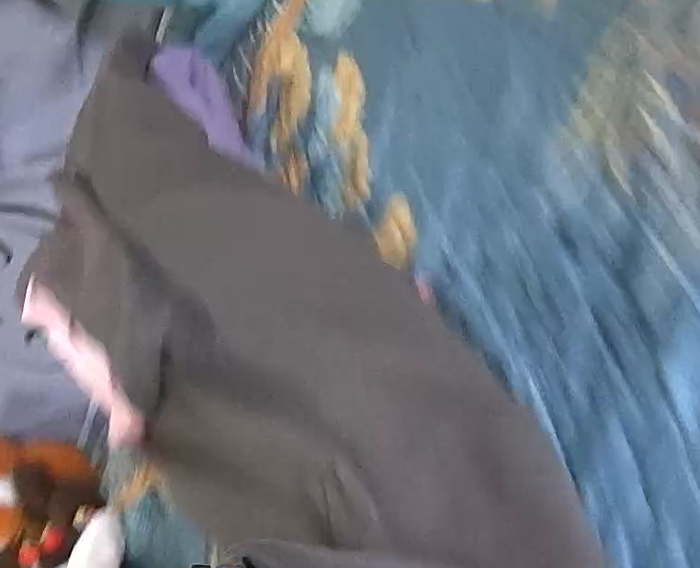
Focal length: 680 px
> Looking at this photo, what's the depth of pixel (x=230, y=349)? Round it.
It's roughly 31 centimetres from the lens.
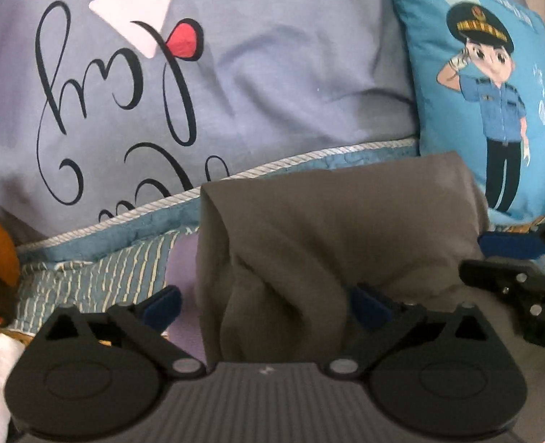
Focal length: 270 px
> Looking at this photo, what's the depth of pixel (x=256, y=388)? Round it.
It's roughly 5 centimetres from the lens.
